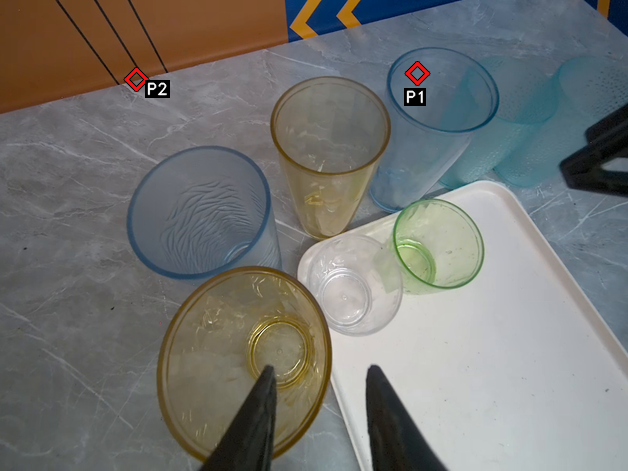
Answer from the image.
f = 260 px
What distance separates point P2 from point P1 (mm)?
About 426 mm
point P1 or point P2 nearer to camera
Point P1
